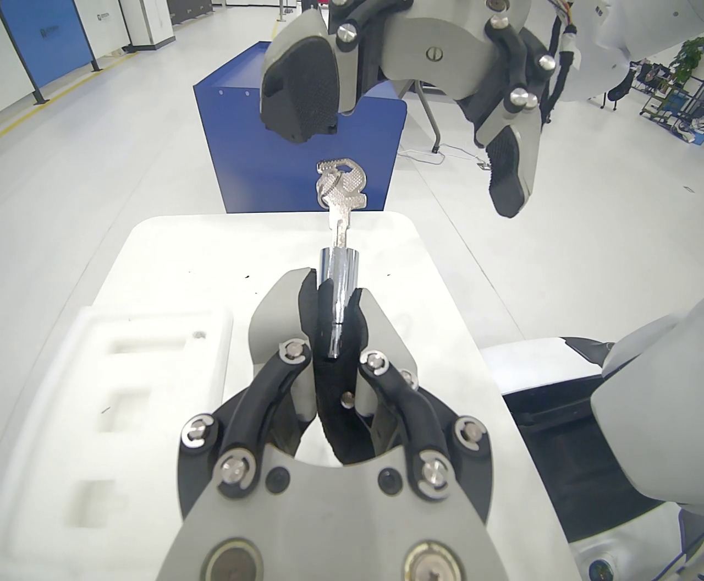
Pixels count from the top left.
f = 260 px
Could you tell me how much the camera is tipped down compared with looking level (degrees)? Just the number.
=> 49
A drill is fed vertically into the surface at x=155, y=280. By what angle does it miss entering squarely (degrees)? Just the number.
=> 0
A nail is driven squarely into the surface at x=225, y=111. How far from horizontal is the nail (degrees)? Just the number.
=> 2
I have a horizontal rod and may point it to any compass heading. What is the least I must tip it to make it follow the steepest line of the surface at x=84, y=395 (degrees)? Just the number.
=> 4
